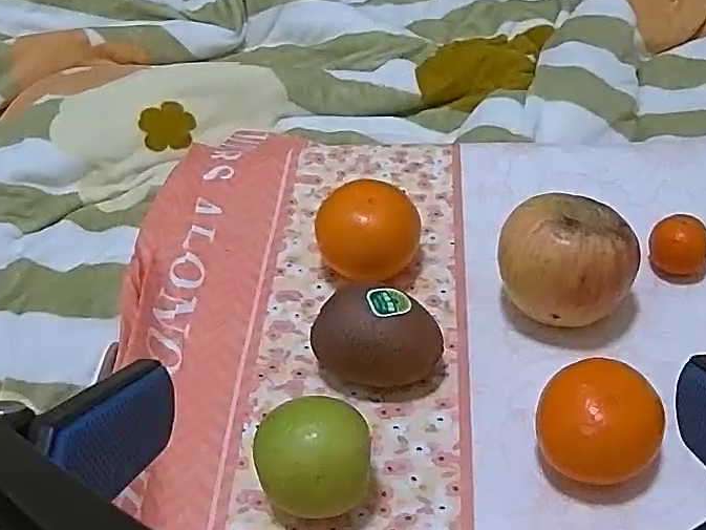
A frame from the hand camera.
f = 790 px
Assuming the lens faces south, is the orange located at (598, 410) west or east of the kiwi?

west

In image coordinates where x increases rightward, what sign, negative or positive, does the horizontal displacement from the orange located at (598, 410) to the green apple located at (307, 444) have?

negative

